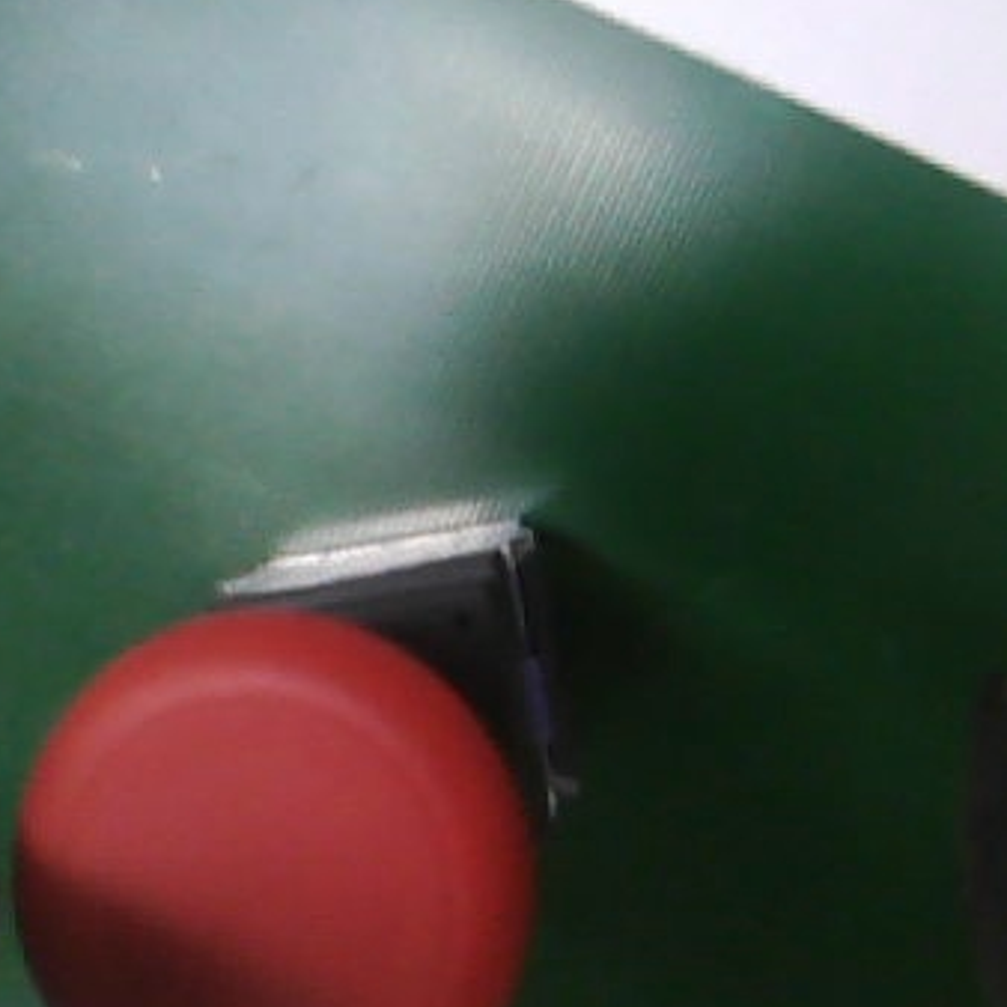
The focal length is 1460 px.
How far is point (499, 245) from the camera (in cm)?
17.4
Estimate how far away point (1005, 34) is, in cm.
23.6
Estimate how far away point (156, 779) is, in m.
0.10
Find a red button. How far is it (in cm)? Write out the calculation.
Pixel: (275, 835)
Opposite edges: (19, 880), (531, 880)
Size in pixels = 531 - 19 = 512 px
Actual size: about 3.6 cm
Distance = focal length * actual size / size in pixels = 1460 * 3.6 / 512 = 10.3 cm
